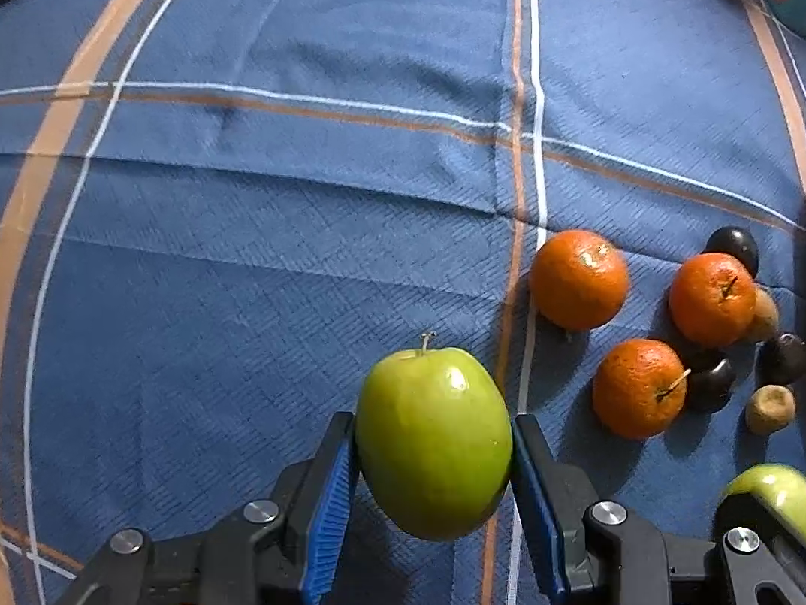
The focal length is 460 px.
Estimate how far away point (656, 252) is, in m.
0.187
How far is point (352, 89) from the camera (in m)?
0.182
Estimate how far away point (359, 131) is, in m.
0.178
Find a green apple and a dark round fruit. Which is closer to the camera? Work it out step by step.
Green apple: at (430, 419), depth: about 9.7 cm
Dark round fruit: at (731, 240), depth: about 17.6 cm
Compare the depths: 9.7 < 17.6
Answer: green apple
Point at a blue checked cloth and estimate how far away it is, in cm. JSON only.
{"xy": [134, 213], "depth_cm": 15.7}
